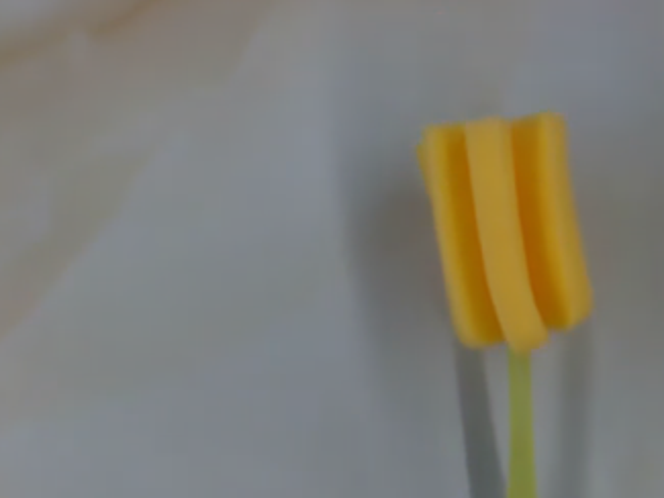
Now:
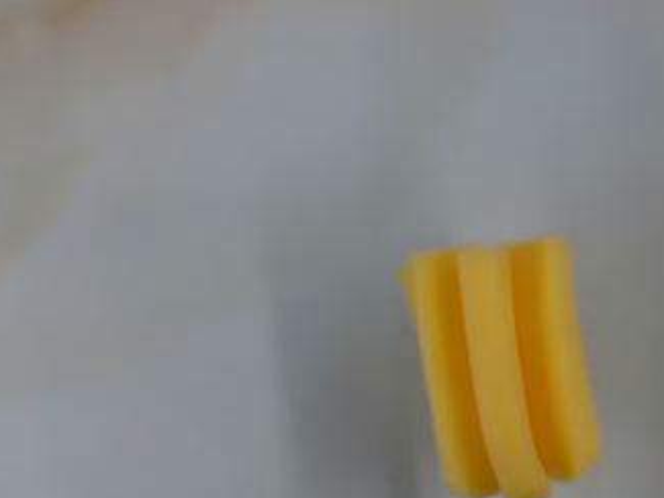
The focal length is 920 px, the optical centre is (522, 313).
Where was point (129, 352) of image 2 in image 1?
[180, 355]
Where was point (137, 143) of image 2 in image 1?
[183, 151]
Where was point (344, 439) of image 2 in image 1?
[394, 434]
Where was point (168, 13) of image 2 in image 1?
[210, 24]
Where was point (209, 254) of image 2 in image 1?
[256, 257]
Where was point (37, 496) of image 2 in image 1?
out of view
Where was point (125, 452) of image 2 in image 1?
[179, 454]
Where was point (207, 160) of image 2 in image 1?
[252, 165]
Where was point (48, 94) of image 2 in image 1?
[93, 106]
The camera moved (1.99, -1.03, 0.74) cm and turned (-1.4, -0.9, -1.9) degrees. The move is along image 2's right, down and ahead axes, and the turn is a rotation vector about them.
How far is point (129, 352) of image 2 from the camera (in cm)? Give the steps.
Same point in image 1: (180, 355)
Lens distortion: small
Without the rotation = (180, 355) rotated by (1.4, 0.9, 1.9) degrees = (196, 321)
Parallax in x = 196 - 129 = 67 px
Pixels from centre = 196 - 522 = -326 px
Depth = (focal length * move right - pixels from centre * move ahead) / parallax = (920 * 1.99 - (-326) * 0.74) / 67 = (1830.8 - (-241.24)) / 67 = 2072.04 / 67 = 30.9 cm
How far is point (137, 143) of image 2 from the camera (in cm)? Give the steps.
Same point in image 1: (183, 151)
Lens distortion: small
Without the rotation = (183, 151) rotated by (1.4, 0.9, 1.9) degrees = (204, 118)
Parallax in x = 204 - 137 = 67 px
Pixels from centre = 204 - 522 = -318 px
Depth = (focal length * move right - pixels from centre * move ahead) / parallax = (920 * 1.99 - (-318) * 0.74) / 67 = (1830.8 - (-235.32)) / 67 = 2066.12 / 67 = 30.8 cm
